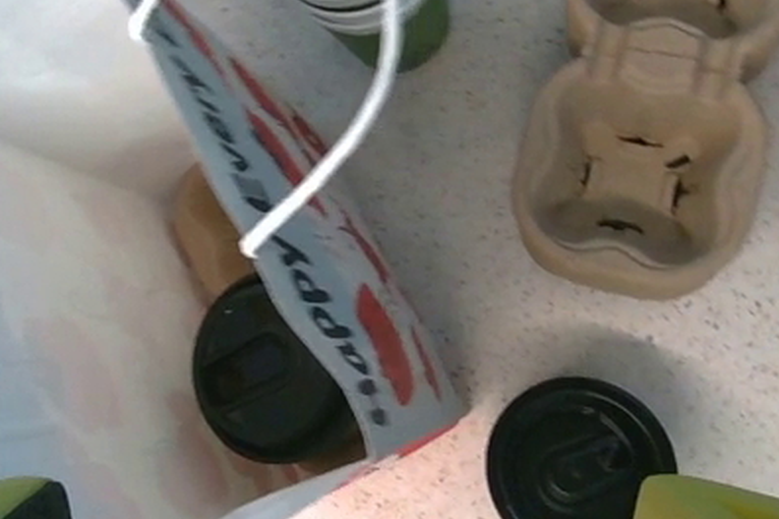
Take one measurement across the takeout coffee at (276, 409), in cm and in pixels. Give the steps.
Physical span ~ 8.5 cm
Edge pixels: (206, 314), (316, 463)
Span in the image = sqrt((316 - 206)**2 + (463 - 314)**2) = 185 px
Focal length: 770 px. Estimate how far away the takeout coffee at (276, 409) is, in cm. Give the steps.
Distance from the camera = focal length * physical span / span in the image = 770 * 8.5 / 185 = 35.4 cm
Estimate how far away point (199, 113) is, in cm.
24.7
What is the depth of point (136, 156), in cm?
43.3
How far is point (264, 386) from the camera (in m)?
0.343
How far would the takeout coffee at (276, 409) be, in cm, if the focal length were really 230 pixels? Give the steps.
Distance from the camera = focal length * physical span / span in the image = 230 * 8.5 / 185 = 10.6 cm
